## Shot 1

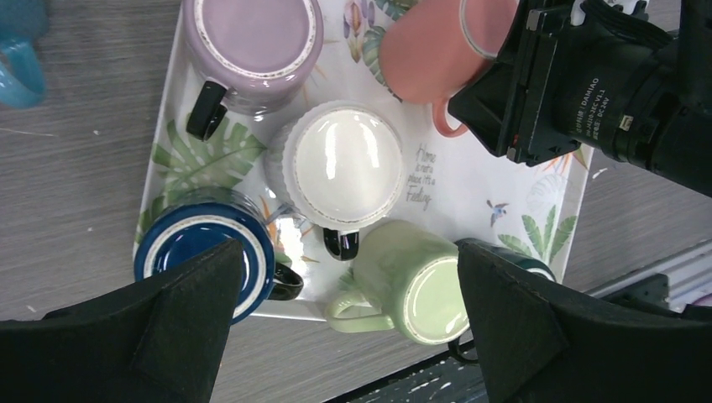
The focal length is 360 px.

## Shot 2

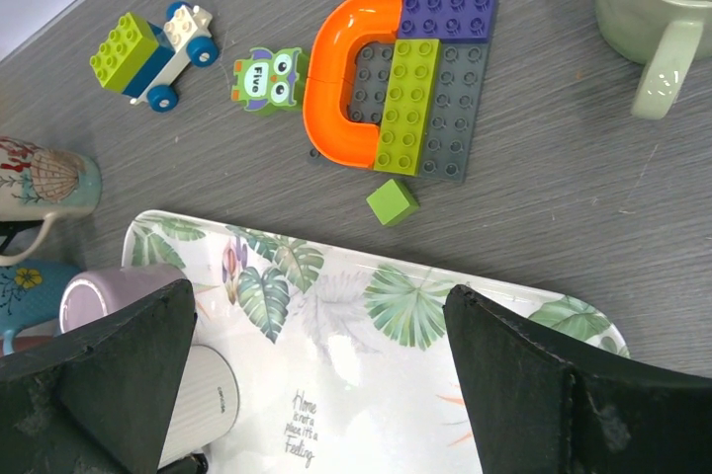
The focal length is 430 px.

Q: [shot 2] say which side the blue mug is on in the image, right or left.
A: left
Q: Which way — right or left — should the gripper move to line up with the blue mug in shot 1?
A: left
